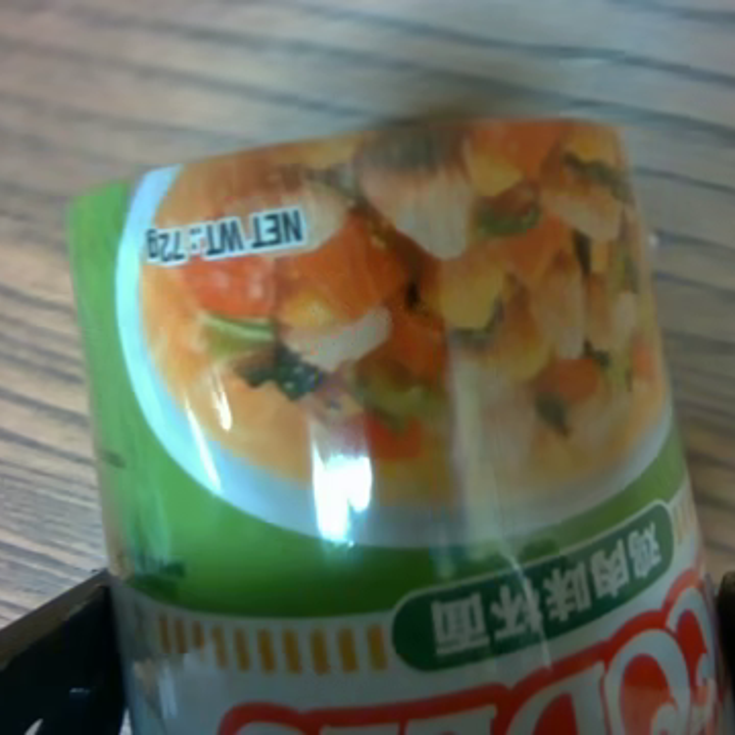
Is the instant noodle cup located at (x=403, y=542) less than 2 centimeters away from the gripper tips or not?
No
